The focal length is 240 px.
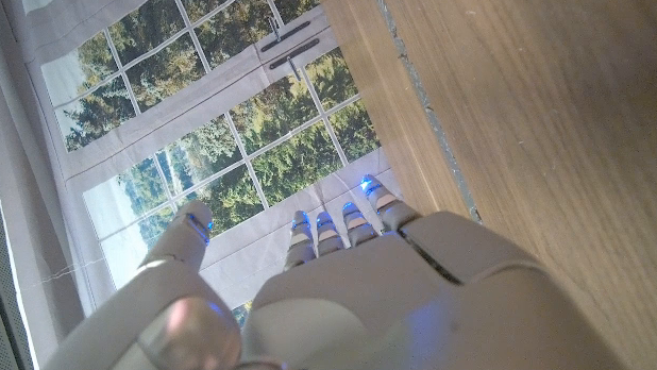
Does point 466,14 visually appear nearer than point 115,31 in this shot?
Yes

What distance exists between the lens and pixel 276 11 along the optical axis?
55.5cm

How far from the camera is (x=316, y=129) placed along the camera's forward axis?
0.532m

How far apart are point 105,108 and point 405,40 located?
705 mm

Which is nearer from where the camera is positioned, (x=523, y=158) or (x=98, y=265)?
(x=523, y=158)

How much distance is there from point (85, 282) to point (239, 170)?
43.6 centimetres

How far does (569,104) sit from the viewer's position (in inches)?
4.79

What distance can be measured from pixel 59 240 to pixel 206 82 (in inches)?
19.51

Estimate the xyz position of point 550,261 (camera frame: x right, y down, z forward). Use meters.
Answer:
(0.160, 0.051, 0.175)

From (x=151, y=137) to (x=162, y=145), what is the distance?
3.3 centimetres

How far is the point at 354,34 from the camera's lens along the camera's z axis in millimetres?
402

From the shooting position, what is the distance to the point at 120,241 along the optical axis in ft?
1.772

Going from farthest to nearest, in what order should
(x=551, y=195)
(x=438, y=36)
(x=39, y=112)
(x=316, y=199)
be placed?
(x=39, y=112) → (x=316, y=199) → (x=438, y=36) → (x=551, y=195)

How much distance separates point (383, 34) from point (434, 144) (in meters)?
0.136

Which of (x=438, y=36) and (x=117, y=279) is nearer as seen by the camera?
(x=438, y=36)

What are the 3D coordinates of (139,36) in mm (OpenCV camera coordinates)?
(-464, -334, 583)

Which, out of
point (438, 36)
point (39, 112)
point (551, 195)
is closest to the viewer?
point (551, 195)

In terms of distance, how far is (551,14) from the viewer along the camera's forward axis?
11.4 centimetres

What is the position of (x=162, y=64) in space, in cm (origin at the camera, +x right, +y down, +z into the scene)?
(-40.3, -26.7, 57.3)

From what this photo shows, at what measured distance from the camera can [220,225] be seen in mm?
527

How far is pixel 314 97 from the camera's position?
0.537 m

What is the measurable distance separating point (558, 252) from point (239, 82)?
59.0 cm

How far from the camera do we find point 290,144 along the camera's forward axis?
1.751ft
